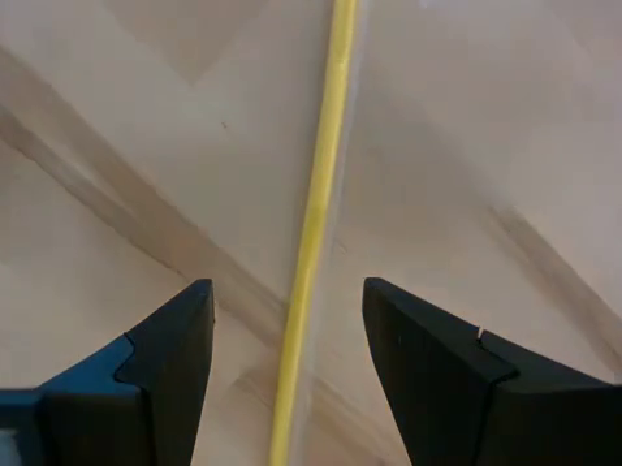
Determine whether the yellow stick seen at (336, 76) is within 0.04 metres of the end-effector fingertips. no
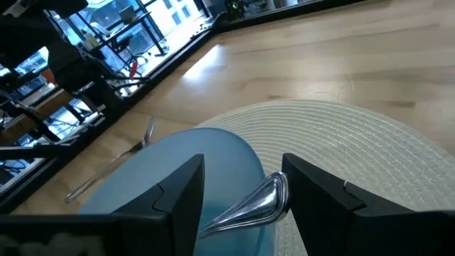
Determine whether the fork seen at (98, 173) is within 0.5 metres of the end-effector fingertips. yes
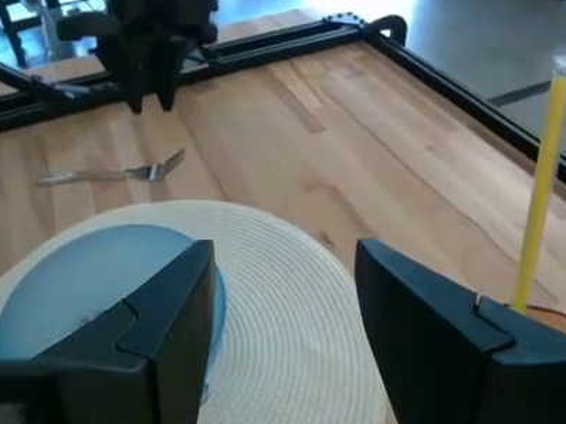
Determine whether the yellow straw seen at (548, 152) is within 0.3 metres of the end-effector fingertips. yes
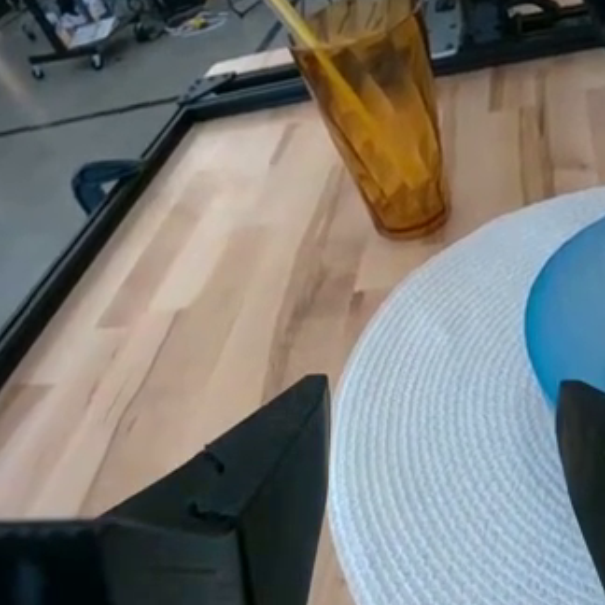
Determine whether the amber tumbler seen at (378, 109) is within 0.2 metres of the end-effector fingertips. no
